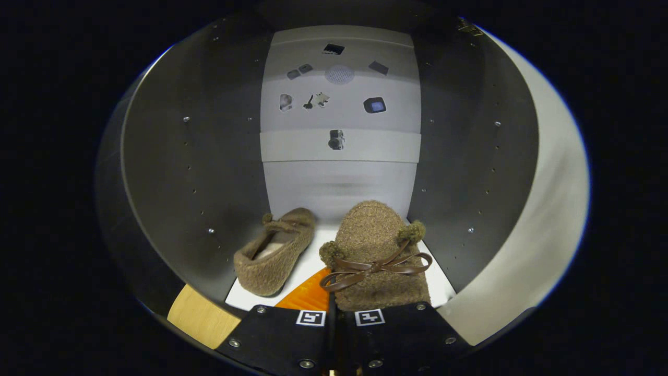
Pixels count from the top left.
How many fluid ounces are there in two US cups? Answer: There are 16 US fluid ounces in two US cups.
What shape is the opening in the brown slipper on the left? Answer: The opening is roughly oval.
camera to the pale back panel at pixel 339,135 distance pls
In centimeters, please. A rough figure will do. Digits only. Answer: 32
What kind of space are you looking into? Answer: A dark-sided enclosure with a pale back
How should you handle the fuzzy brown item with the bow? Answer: Grip it gently, avoiding the bow
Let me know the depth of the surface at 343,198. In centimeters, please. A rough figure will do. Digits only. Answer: 38
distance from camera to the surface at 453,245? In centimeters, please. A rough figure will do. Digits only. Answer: 21
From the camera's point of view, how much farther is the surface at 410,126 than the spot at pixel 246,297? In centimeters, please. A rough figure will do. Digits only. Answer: 13
